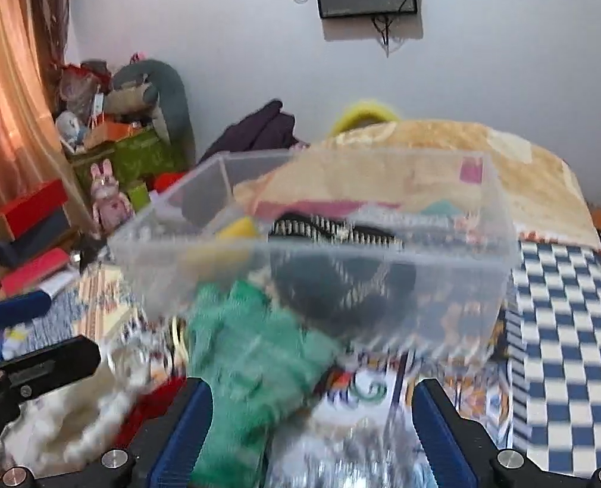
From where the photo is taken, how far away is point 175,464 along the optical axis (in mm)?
73

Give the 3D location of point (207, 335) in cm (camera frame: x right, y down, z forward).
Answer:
(-4.6, 4.4, 17.5)

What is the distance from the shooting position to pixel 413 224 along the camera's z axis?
1.059 ft

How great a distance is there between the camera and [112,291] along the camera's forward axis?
330mm

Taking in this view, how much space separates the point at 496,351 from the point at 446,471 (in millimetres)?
148

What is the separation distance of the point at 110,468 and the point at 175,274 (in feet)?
0.59

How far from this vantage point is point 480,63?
1.26 metres

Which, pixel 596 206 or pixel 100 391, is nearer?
pixel 100 391

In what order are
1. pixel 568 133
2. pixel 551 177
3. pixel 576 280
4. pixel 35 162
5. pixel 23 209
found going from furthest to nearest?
pixel 35 162 → pixel 568 133 → pixel 23 209 → pixel 551 177 → pixel 576 280

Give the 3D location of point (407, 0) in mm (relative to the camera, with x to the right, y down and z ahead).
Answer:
(405, -977, 1178)

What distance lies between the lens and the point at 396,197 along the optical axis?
32.0 cm

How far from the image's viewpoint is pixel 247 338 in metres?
0.18

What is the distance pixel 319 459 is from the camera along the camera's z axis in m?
0.16

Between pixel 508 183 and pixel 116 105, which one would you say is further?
pixel 116 105

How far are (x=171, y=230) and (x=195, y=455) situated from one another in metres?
0.23

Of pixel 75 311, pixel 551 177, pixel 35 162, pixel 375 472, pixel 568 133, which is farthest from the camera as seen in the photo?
pixel 35 162

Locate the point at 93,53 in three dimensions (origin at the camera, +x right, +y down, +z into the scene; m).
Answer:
(-1.233, -1.198, 1.758)

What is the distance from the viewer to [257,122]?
3.413ft

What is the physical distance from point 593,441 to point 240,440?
184mm

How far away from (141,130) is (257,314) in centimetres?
170.8

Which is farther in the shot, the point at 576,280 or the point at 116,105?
the point at 116,105

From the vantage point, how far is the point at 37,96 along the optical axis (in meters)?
1.48

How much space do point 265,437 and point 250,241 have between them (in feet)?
0.34
